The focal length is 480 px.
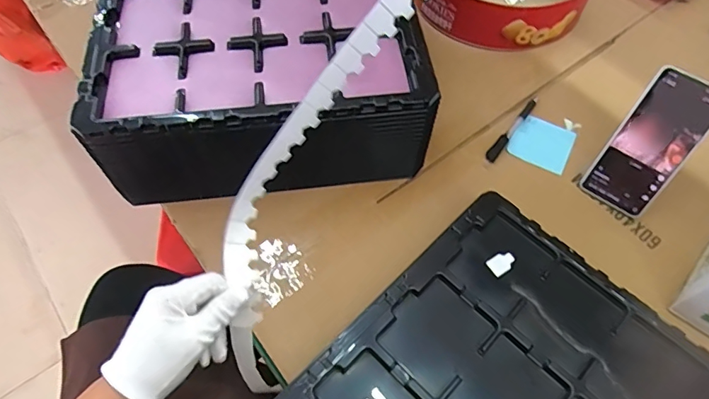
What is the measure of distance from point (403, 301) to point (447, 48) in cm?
39.4

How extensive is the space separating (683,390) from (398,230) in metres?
0.314

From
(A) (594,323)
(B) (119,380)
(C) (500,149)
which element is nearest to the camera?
(B) (119,380)

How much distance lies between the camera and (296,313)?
1.722ft

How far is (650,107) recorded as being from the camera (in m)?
0.540

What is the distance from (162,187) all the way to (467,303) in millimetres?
366

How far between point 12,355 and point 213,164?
41.58 inches

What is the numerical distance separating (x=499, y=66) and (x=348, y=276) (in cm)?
39.1

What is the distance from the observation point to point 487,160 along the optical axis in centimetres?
62.4

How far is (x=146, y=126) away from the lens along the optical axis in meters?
0.475

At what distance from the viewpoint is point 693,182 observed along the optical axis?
646 mm

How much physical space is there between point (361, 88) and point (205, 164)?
0.195 meters

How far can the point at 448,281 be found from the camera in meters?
0.491

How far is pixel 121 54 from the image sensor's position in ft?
1.723

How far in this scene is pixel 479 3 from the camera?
0.680 metres

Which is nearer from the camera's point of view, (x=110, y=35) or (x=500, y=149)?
(x=110, y=35)

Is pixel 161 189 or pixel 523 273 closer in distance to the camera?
pixel 523 273

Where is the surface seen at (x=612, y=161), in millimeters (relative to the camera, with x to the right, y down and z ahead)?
(310, -46, 572)

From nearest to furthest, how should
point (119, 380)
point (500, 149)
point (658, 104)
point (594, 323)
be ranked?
point (119, 380)
point (594, 323)
point (658, 104)
point (500, 149)

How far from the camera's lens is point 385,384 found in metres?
0.445

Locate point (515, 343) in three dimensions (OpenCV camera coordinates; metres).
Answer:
(0.156, 0.140, 0.461)

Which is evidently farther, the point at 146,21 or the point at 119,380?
the point at 146,21

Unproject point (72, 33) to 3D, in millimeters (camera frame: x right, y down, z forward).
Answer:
(-462, -272, 779)
